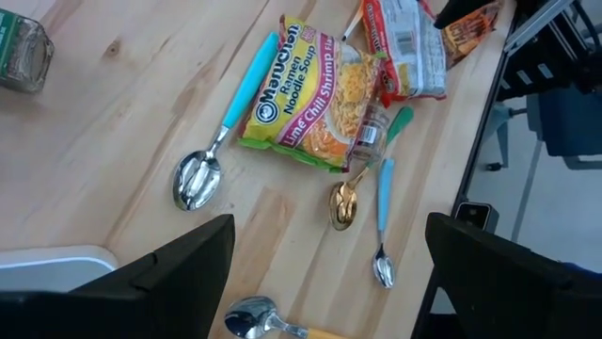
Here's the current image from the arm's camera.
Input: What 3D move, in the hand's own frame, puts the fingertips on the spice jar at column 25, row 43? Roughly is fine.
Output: Go 19 centimeters left, 7 centimeters up and 11 centimeters forward.
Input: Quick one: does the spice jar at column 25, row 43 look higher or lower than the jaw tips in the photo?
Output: The spice jar at column 25, row 43 is higher in the photo.
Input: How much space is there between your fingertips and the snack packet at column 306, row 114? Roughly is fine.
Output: About 19 centimeters.
